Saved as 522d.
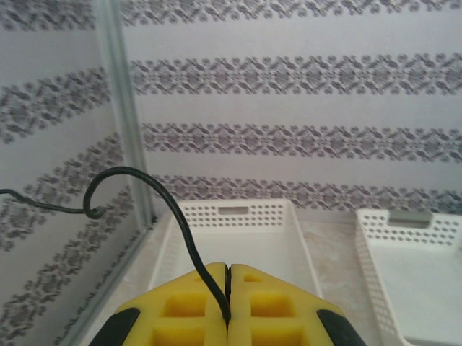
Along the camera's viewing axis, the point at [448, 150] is 21.7in out.
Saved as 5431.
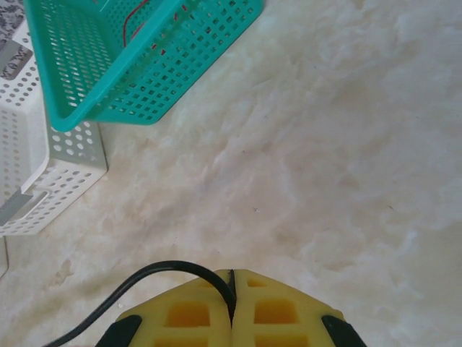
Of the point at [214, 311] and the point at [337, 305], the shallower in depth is the point at [214, 311].
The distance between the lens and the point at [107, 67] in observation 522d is 22.3in.
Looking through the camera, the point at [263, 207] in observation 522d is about 24.6in away.
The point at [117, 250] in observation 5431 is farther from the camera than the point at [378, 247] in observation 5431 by 5.7in.
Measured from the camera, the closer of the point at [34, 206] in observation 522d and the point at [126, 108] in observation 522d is the point at [34, 206] in observation 522d.
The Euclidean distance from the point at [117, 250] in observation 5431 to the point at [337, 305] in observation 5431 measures 10.1in.
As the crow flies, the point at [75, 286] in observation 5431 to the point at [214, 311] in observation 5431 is 15.2in.
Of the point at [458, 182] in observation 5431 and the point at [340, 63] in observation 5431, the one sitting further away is the point at [340, 63] in observation 5431.
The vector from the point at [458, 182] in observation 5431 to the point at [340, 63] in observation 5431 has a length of 5.1in.
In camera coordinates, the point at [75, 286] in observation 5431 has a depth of 14.7in.
